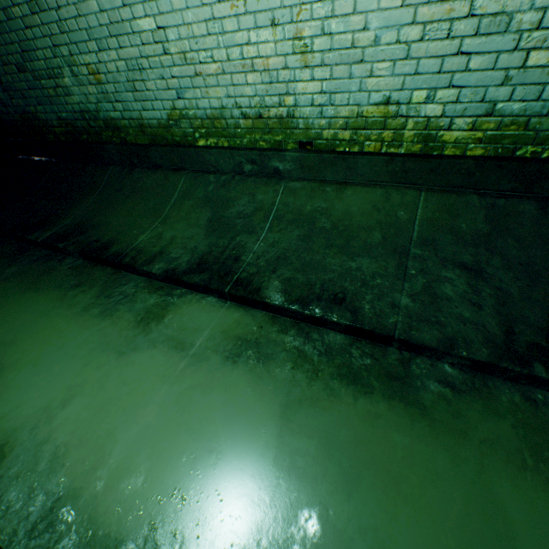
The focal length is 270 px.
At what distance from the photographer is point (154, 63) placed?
274 cm

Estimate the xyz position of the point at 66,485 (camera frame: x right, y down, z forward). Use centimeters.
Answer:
(-106, 107, 140)

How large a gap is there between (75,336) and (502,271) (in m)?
3.17

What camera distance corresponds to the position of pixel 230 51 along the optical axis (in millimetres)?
2391

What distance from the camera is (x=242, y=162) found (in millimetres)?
2934

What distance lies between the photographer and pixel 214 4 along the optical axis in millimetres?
2213

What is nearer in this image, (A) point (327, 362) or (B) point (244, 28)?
(A) point (327, 362)

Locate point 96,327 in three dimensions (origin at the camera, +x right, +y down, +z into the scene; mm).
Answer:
(-1416, 420, 2184)

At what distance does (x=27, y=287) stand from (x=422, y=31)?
391 cm

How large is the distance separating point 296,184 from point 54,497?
272cm

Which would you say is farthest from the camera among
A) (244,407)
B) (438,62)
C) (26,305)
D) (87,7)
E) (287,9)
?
(87,7)

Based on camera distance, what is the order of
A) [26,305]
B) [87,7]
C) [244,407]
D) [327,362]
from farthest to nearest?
[87,7], [26,305], [327,362], [244,407]

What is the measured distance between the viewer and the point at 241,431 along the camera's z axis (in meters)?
1.50

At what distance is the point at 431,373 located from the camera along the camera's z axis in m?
1.63

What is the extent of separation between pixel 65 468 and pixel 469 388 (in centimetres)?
224

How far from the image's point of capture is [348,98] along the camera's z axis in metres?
2.25

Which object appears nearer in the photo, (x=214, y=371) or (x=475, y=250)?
(x=214, y=371)

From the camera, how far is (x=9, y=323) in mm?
2316

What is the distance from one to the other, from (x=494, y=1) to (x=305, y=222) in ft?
5.81

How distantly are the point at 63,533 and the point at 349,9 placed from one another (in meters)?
3.43

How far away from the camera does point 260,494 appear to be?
1.29m

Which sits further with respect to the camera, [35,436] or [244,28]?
[244,28]

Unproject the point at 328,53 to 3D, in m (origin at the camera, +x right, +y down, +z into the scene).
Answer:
(0.42, -1.70, 2.12)
